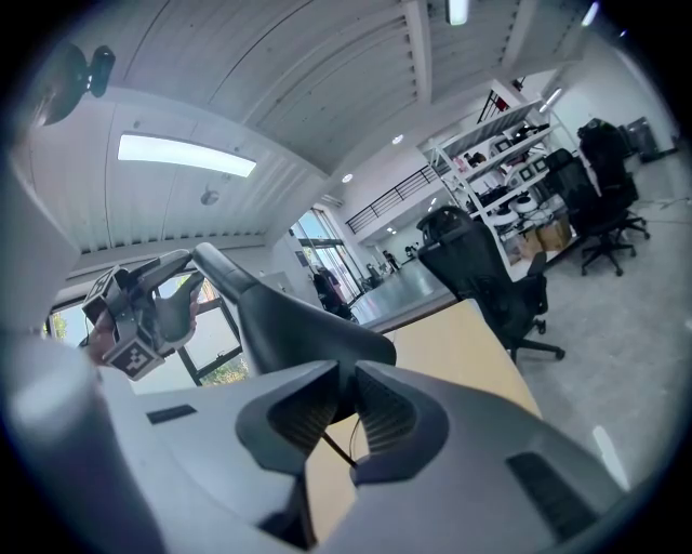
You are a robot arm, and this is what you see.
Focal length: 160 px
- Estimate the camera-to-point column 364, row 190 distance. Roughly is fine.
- Measured from the camera, point column 364, row 190 is 4.2 m away.
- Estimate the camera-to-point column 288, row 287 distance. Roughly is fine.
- Measured from the camera, point column 288, row 287 is 2.5 m away.
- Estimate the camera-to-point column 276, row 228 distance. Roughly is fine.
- Measured from the camera, point column 276, row 228 is 2.9 m away.
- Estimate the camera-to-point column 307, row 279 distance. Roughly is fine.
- Measured from the camera, point column 307, row 279 is 3.7 m away.
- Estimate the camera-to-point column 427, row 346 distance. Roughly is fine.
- Measured from the camera, point column 427, row 346 is 0.5 m away.
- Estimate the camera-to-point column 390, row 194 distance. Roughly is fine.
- Measured from the camera, point column 390, row 194 is 4.1 m away.
